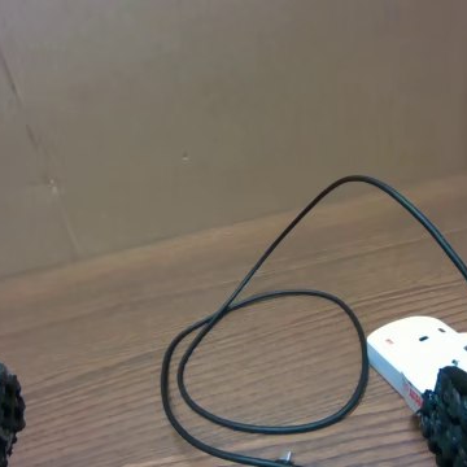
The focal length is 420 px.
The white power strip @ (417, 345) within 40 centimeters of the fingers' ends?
yes

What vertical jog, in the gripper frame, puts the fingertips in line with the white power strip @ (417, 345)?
13.5 centimeters down

